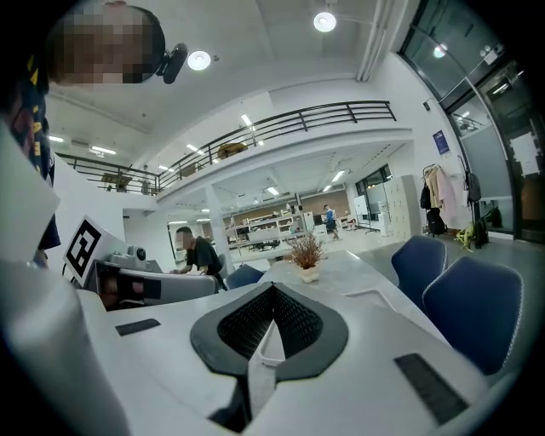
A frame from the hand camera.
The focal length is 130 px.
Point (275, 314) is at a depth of nine centimetres.
